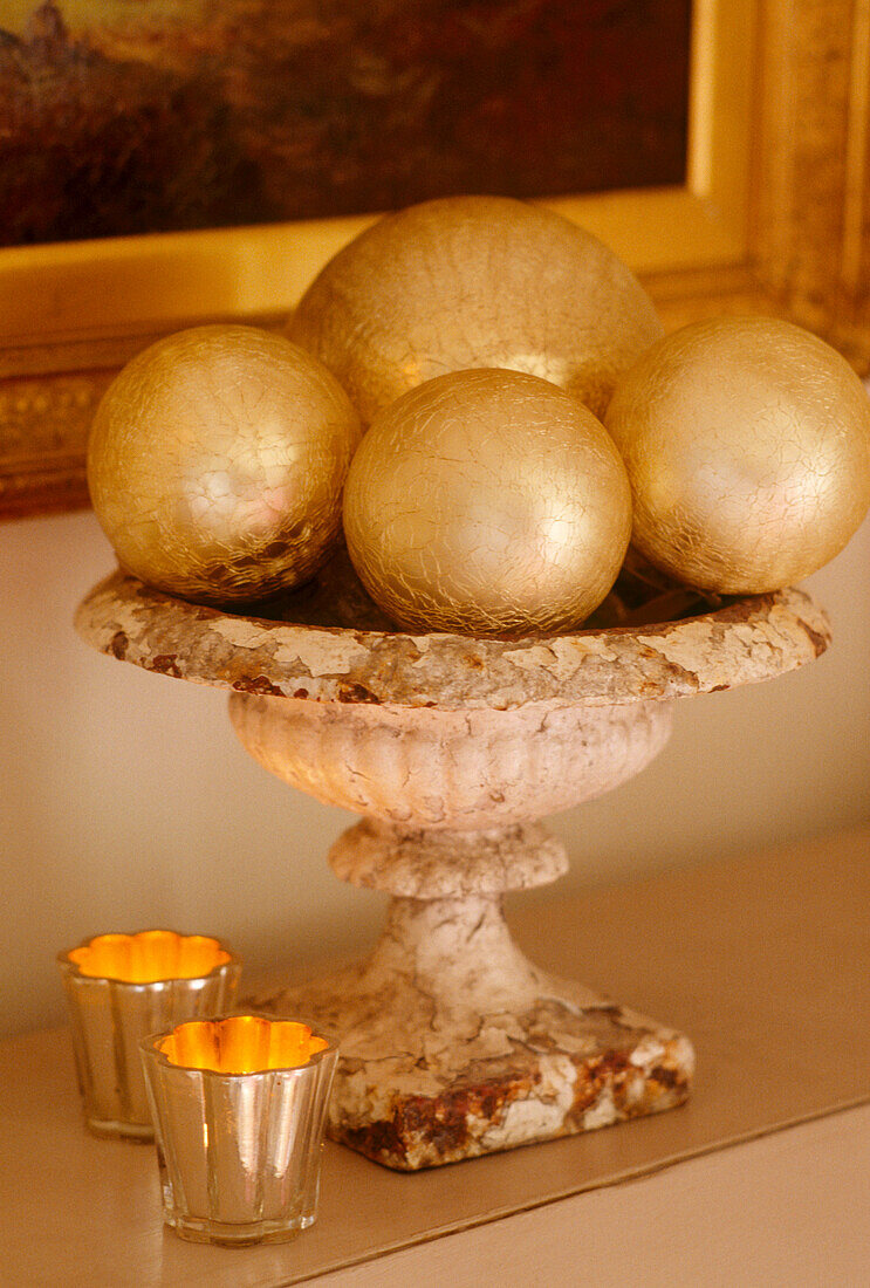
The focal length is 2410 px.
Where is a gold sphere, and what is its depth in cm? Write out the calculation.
Position in the image: (473, 303)
Opposite edges: (298, 308), (649, 300)
Size in the image = sqrt((649 - 298)^2 + (308 - 300)^2) = 351 px
True size ≈ 12.2 cm
Distance from the camera = focal length * true size / size in the image = 2410 * 12.2 / 351 = 83.8 cm
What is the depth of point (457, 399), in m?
0.76
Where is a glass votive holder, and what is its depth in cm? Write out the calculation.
Position in the image: (239, 1125)
Opposite edges: (239, 1015), (239, 1245)
Size in the image = 1245 - 1015 = 230 px
True size ≈ 7.5 cm
Distance from the camera = focal length * true size / size in the image = 2410 * 7.5 / 230 = 78.6 cm
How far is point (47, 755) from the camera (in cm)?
101.4
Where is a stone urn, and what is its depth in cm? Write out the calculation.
Position in the image: (458, 834)
Opposite edges: (344, 570), (546, 1137)
Size in the image = sqrt((546 - 344)^2 + (1137 - 570)^2) = 602 px
True size ≈ 20.8 cm
Distance from the camera = focal length * true size / size in the image = 2410 * 20.8 / 602 = 83.3 cm
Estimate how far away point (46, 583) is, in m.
1.00
